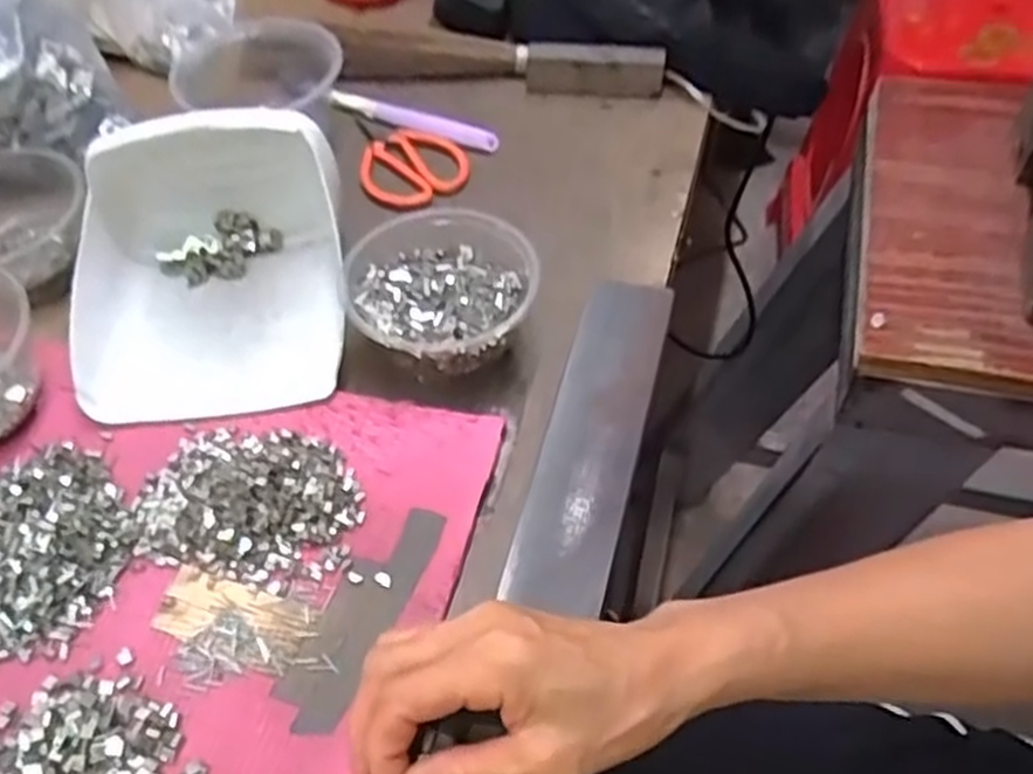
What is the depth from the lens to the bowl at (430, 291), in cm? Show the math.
Edges: (343, 289), (537, 289)
Real size across the view ≈ 10.9 cm
Size in the image = 537 - 343 = 194 px
Focal length ≈ 900 px
Depth = focal length × real size / size in the image = 900 × 10.9 / 194 = 50.6 cm
